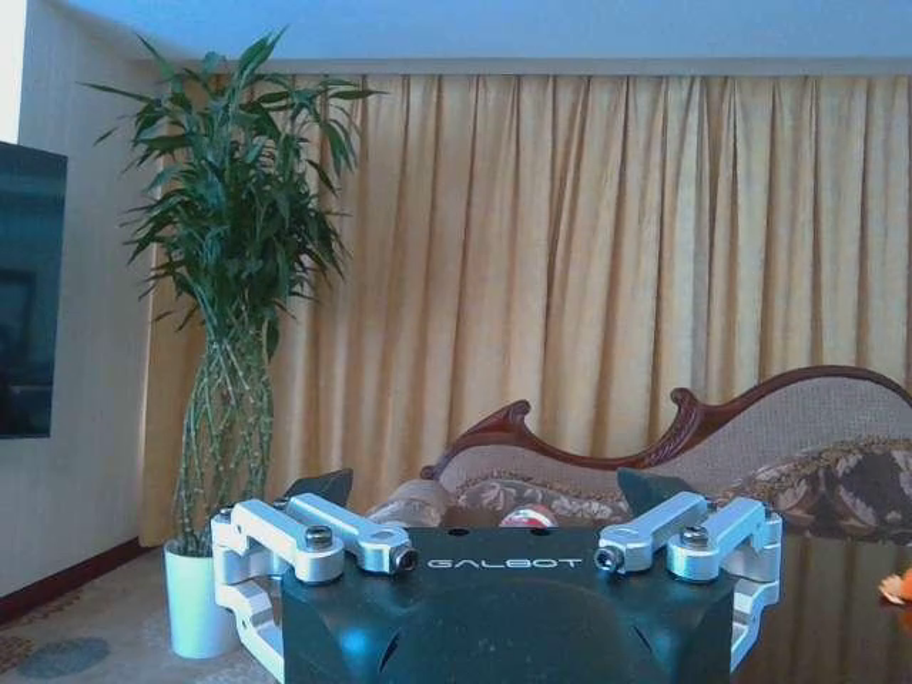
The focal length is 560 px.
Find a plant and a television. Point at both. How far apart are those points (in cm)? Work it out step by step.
Plant: at (235, 221), depth ≈ 186.1 cm
Television: at (33, 177), depth ≈ 183.2 cm
Offset in the image plane ≈ 67.3 cm
Depth offset = 186.1 − 183.2 = 2.9 cm
Straight-line distance = √(offset in the image plane² + depth offset²) = √(67.3² + 2.9²) = 67.4 cm
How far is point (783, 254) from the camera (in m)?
2.464
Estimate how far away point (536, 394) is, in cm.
248.2
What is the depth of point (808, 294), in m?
2.438
